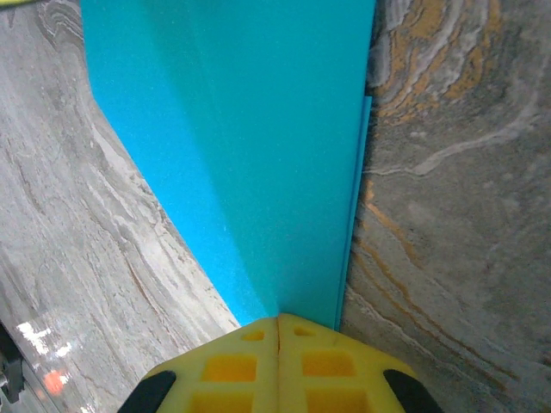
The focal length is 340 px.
> Between the spot at pixel 170,367 and the spot at pixel 187,227, which is further from where the shot was taken?
Options: the spot at pixel 187,227 | the spot at pixel 170,367
the spot at pixel 187,227
> Give me the depth of the spot at pixel 103,157.
Options: 8.3 inches | 3.1 inches | 5.1 inches | 1.9 inches
5.1 inches
> Please report the distance between the lens and the spot at pixel 28,302.
Options: 6.4 inches | 9.1 inches
9.1 inches
> What is the depth value of the spot at pixel 60,212?
Options: 3.2 inches | 6.5 inches
6.5 inches
> Which is farther out, the spot at pixel 82,363 or the spot at pixel 232,55?
Options: the spot at pixel 82,363 | the spot at pixel 232,55
the spot at pixel 82,363
